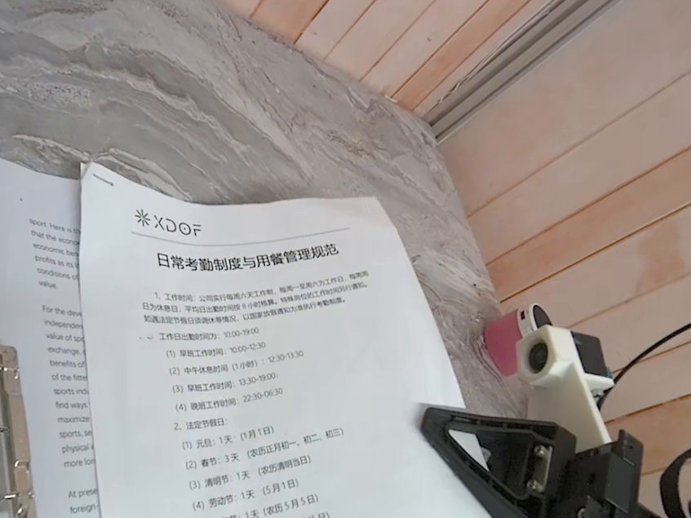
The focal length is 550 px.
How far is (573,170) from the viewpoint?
2.469ft

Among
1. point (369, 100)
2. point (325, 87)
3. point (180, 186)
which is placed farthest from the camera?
point (369, 100)

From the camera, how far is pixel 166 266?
320mm

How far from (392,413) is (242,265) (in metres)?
0.13

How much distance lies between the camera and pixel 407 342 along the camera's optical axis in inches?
14.54

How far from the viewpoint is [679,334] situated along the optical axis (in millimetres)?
658

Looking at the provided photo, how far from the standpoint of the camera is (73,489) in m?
0.22

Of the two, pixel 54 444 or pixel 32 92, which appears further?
pixel 32 92

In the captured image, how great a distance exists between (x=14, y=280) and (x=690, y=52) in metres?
0.73

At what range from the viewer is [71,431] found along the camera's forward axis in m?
0.23

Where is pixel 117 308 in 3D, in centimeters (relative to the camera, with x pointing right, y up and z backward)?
(-12.1, -2.5, -28.1)

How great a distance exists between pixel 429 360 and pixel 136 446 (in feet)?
0.64

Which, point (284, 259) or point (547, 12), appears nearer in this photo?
point (284, 259)

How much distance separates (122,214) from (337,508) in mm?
199

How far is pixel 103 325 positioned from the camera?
0.27 meters

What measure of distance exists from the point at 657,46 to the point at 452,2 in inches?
9.63

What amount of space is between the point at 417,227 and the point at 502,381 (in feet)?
0.61

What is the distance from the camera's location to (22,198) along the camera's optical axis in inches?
10.67

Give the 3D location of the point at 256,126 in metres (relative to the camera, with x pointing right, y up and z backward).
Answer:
(-0.076, 0.099, -0.474)

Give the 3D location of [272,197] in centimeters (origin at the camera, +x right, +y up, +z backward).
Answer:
(-6.0, 4.2, -44.4)

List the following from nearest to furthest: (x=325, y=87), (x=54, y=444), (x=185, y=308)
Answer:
(x=54, y=444)
(x=185, y=308)
(x=325, y=87)

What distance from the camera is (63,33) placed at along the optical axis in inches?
14.02

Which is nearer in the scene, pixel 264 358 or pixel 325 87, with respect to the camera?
pixel 264 358
